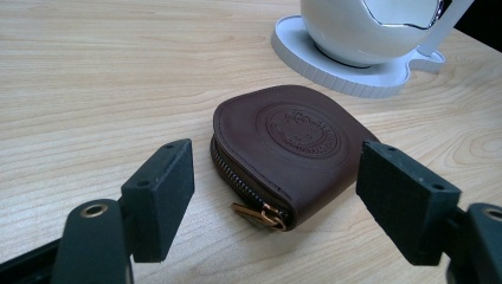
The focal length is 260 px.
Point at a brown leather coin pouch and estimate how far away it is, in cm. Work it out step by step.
Position in the image: (284, 147)
Endpoints: (221, 103), (334, 198)
Span in pixels = √((334 - 221)² + (198 - 103)²) = 148 px
Physical span ≈ 8.5 cm
Distance = focal length × physical span / span in pixels = 260 × 8.5 / 148 = 14.9 cm
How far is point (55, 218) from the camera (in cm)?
12.3
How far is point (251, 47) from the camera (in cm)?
28.6
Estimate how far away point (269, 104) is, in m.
0.173
